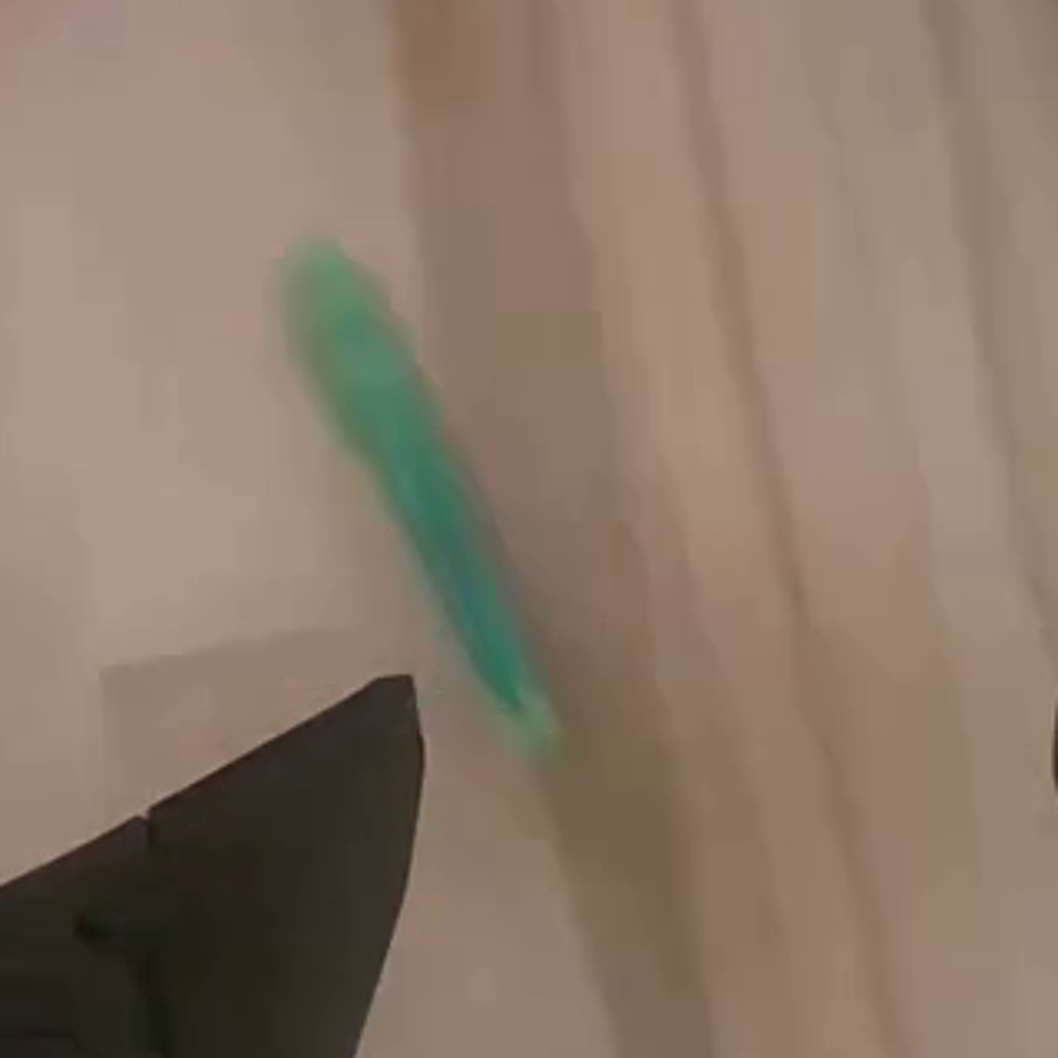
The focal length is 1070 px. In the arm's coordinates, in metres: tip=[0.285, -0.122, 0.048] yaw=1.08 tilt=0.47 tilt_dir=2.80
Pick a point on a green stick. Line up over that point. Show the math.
Green stick: pixel (418, 500)
Going straight down, the gripper lands at: (740, 699)
Offset right in the picture ≈ -0.052 m
Offset up in the picture ≈ 0.032 m
Picture right, in the arm's axes = (cos(yaw), sin(yaw)) = (cos(1.08), sin(1.08)) = (0.471, 0.882)
Picture up, in the arm's axes = (-sin(yaw), cos(yaw)) = (-0.882, 0.471)
Move = offset right · picture right + offset up · picture up = -0.052 · (0.471, 0.882) + 0.032 · (-0.882, 0.471) = (-0.053, -0.031) m
Goal = tip + move = (0.285, -0.122) + (-0.053, -0.031) = (0.232, -0.153) m
Length of the move = √((-0.053)² + (-0.031)²) = 0.061 m
Already lined up (within 0.02 m)? 0.061 ≥ 0.02, so no
